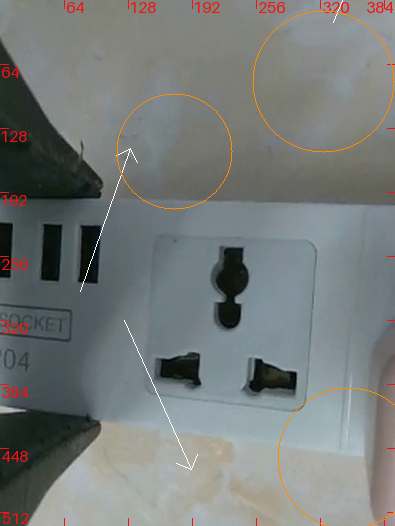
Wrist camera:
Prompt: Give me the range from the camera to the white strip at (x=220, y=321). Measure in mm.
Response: 124 mm

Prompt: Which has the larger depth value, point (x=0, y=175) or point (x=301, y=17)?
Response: Point (x=301, y=17)

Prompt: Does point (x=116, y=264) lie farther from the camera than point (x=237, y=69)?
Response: No

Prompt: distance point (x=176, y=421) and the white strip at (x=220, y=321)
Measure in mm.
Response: 23 mm

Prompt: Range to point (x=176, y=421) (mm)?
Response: 125 mm

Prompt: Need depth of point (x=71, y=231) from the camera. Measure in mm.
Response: 133 mm

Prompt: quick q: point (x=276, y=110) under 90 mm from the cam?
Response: No

